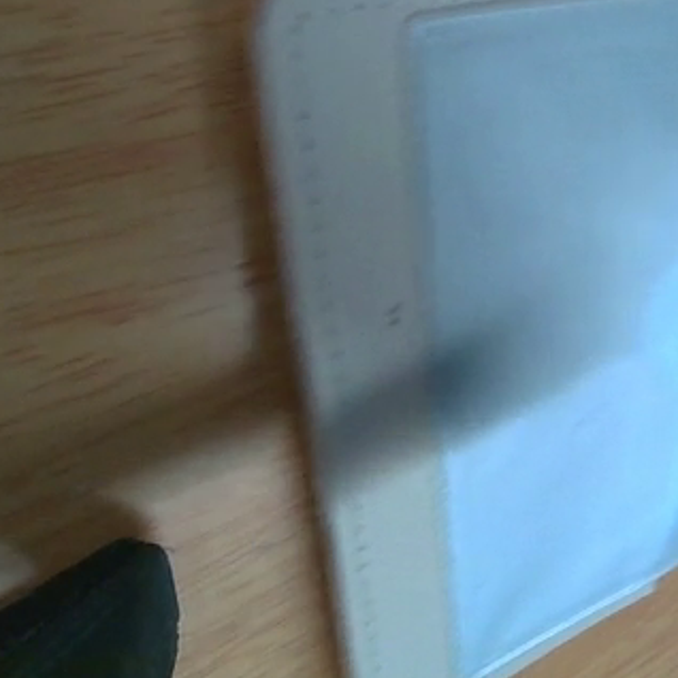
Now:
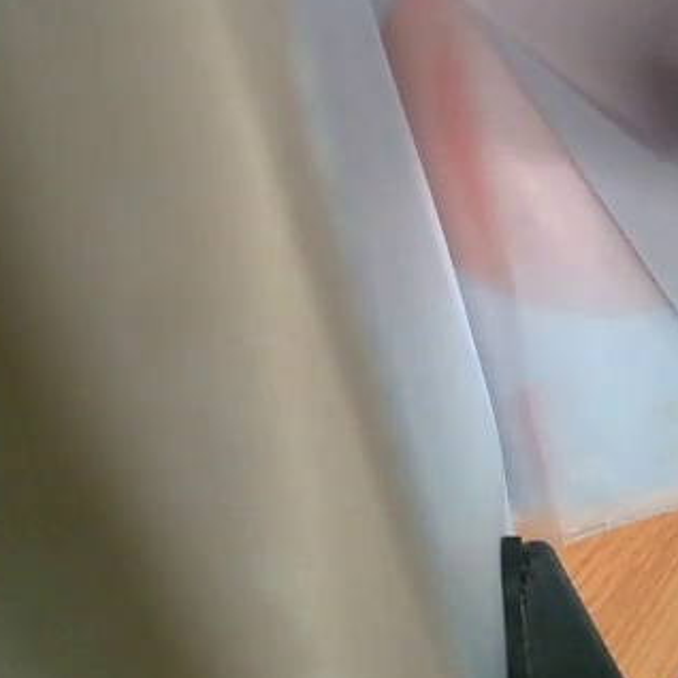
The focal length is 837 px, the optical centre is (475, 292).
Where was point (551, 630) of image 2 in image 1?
on the gripper
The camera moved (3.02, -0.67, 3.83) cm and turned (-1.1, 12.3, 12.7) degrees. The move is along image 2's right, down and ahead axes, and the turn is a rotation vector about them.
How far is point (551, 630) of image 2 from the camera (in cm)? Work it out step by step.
Same point in image 1: it moves with the camera, so can't triangulate
Estimated depth ≈ 6.9 cm
